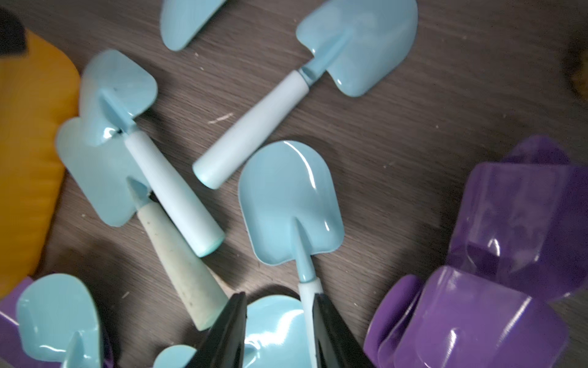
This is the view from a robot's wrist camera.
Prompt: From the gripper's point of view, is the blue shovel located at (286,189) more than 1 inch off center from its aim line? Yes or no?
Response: no

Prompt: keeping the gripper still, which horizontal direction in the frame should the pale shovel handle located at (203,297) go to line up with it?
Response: right

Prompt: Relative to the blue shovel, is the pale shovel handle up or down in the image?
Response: down

